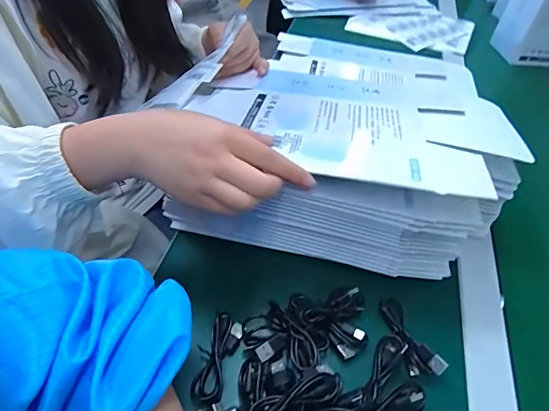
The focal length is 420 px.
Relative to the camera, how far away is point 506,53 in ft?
2.685

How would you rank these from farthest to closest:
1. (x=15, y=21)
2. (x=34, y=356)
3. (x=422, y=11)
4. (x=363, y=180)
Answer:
1. (x=422, y=11)
2. (x=15, y=21)
3. (x=363, y=180)
4. (x=34, y=356)

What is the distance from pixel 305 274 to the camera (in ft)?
1.367

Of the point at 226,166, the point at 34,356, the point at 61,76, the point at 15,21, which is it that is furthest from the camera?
the point at 61,76

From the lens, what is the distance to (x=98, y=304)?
0.259 meters

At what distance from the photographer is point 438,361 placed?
35.4 cm

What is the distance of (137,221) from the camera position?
2.079 feet

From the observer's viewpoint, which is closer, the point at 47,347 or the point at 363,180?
the point at 47,347

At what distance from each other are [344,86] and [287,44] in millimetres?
292

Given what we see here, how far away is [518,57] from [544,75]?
0.140 m

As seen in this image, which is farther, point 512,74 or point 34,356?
point 512,74

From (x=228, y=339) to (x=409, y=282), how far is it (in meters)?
0.188

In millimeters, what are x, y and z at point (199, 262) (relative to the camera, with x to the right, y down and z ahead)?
(-75, 57, 423)

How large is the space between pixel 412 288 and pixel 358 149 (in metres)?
0.150

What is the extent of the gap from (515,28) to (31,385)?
0.927 m

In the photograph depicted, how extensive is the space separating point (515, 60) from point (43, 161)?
0.851m

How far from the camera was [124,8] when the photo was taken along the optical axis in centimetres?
53.8

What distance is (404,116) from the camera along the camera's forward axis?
0.448 meters

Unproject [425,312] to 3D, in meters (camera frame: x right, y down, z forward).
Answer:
(0.144, 0.102, 0.400)

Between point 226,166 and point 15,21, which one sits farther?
point 15,21

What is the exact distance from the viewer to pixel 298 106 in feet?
1.482

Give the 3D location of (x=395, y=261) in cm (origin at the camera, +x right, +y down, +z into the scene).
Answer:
(11.8, 5.5, 41.2)

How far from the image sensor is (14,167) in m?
0.324
